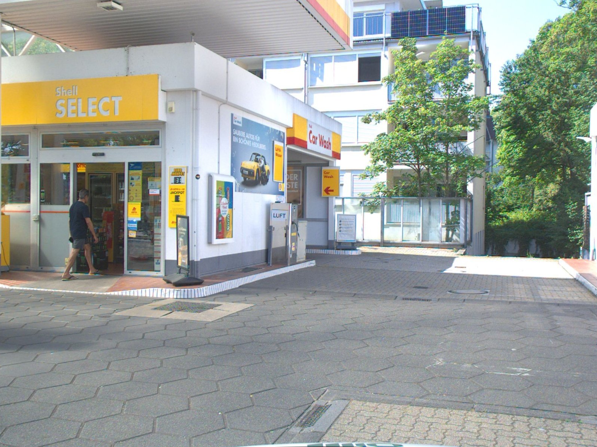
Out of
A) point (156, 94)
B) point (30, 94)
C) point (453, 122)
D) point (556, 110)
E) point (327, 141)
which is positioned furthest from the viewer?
point (556, 110)

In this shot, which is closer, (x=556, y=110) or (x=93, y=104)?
(x=93, y=104)

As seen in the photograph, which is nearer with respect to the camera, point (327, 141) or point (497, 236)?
point (327, 141)

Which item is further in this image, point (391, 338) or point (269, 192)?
point (269, 192)

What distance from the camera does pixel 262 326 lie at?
7696 mm

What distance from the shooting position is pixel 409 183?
96.4ft

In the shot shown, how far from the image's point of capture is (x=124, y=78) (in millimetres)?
11362

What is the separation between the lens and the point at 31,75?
12.2 metres

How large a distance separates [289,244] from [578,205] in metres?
18.5

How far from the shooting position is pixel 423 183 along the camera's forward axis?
2639 cm

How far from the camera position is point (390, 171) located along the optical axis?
29.4 metres

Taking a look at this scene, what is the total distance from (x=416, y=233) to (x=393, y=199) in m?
1.70

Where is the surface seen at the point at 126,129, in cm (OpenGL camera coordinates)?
(-332, 173, -1176)

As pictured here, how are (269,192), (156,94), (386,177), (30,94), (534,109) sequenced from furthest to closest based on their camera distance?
(534,109) > (386,177) > (269,192) > (30,94) > (156,94)

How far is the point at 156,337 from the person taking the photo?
23.3 feet

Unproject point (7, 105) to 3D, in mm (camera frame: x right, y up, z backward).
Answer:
(-5796, 2256, -12248)

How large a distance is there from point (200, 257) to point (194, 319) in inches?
134

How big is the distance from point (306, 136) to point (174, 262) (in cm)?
690

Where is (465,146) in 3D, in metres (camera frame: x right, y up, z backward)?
(7.64, 3.35, -27.18)

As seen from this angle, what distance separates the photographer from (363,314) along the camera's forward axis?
8527 millimetres

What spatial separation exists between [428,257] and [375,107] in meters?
10.9

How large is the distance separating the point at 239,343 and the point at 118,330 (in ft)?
5.66

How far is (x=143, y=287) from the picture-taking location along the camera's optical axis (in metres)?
10.7
